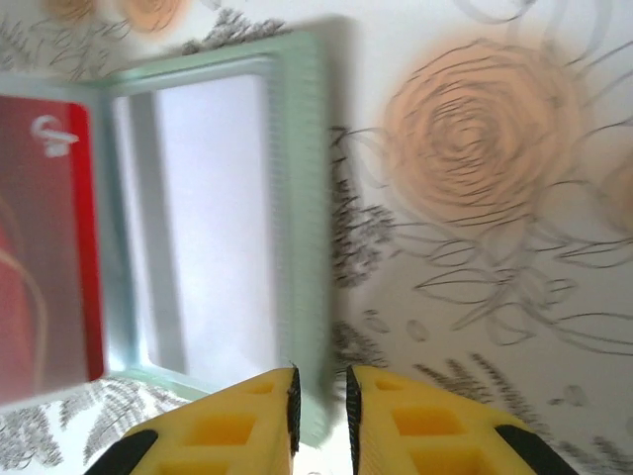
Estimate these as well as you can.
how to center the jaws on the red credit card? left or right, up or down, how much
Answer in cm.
8cm to the left and 3cm up.
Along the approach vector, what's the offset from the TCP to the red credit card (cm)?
The red credit card is 2cm ahead.
